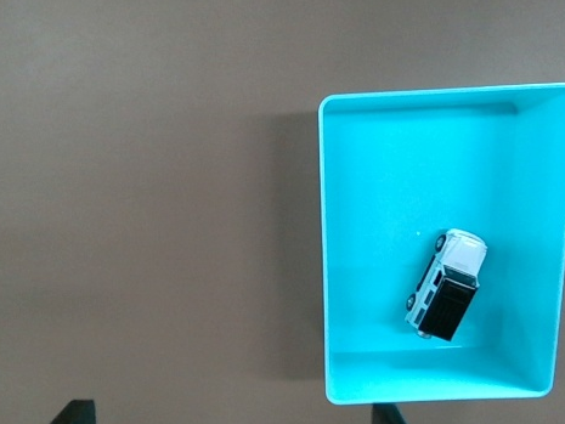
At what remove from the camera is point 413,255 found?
57.2cm

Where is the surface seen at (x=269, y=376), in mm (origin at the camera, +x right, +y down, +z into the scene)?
(-17, 212, 594)

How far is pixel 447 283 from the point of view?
523mm

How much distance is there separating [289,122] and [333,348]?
28.4 cm

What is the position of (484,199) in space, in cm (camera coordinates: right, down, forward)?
(23.7, -1.4, 56.1)

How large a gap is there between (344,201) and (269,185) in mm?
91

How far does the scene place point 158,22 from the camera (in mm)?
524

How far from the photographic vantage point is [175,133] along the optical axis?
54.3cm

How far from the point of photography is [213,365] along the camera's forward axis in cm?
59.0

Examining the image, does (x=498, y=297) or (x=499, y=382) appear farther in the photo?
(x=498, y=297)

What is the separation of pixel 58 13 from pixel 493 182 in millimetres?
527

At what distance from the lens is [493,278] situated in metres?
0.58

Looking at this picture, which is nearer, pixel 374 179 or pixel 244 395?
pixel 374 179

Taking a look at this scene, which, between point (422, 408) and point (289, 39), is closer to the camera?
point (289, 39)

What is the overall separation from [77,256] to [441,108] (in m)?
0.46

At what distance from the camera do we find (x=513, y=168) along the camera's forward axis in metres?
0.55

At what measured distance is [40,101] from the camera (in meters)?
0.54

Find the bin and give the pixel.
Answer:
[329, 252]
